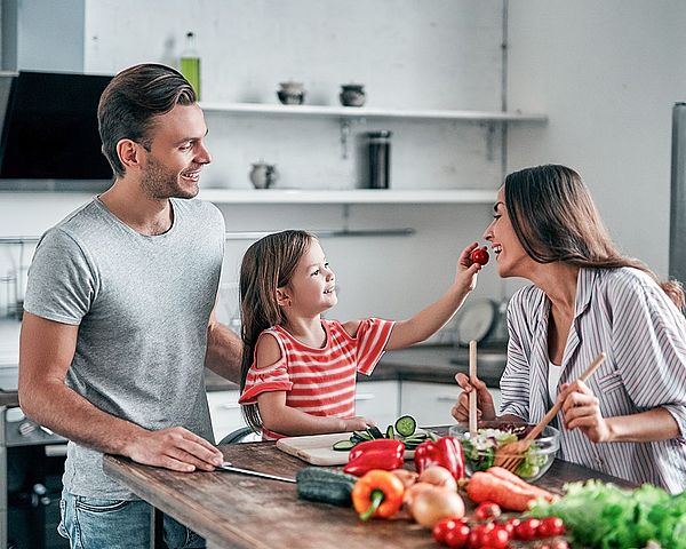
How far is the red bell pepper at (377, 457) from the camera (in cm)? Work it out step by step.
Opposite edges: (343, 467), (403, 457)
Real size: about 12.2 cm
Size in pixels = sqrt((403 - 343)^2 + (467 - 457)^2) = 61 px
Focal length: about 1180 px
Depth = focal length * real size / size in pixels = 1180 * 12.2 / 61 = 236.0 cm
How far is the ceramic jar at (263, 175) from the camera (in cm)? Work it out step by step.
Opposite edges: (249, 175), (277, 175)
Real size: about 11.7 cm
Size in pixels = 277 - 249 = 28 px
Depth = focal length * real size / size in pixels = 1180 * 11.7 / 28 = 493.1 cm
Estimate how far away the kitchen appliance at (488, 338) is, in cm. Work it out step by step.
Opposite edges: (505, 301), (490, 385)
Real size: about 37.5 cm
Size in pixels = sqrt((505 - 490)^2 + (385 - 301)^2) = 85 px
Depth = focal length * real size / size in pixels = 1180 * 37.5 / 85 = 520.6 cm
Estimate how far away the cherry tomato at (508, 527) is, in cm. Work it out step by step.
Opposite edges: (496, 524), (519, 524)
Real size: about 3.9 cm
Size in pixels = 519 - 496 = 23 px
Depth = focal length * real size / size in pixels = 1180 * 3.9 / 23 = 200.1 cm
